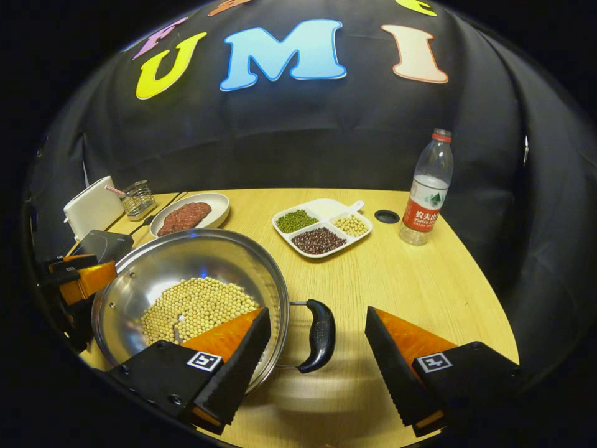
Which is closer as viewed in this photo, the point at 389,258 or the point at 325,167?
the point at 389,258

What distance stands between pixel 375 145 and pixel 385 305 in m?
0.462

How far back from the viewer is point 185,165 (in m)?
0.607

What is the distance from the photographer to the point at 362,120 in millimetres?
452

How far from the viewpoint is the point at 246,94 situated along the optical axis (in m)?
0.447

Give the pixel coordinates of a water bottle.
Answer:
[428,186]

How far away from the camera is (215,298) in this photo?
0.237 meters

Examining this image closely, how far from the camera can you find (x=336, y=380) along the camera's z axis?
0.470 ft

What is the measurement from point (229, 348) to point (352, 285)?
8.35 inches

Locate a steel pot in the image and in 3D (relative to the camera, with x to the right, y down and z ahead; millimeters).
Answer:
(189,260), at (-170, 62, 275)

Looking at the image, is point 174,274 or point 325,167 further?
point 325,167

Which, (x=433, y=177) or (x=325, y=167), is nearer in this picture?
(x=433, y=177)

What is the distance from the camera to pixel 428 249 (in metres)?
0.308

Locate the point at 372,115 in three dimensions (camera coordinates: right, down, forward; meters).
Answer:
(0.189, -0.333, 0.438)

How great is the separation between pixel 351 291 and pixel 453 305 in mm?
155

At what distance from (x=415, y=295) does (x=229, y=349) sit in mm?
249

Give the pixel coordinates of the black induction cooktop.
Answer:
(102, 242)

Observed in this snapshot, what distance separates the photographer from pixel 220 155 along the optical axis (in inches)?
22.44

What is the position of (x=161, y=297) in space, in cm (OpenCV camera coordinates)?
(-21.1, 12.2, 23.2)

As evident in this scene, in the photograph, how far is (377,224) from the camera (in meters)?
0.393
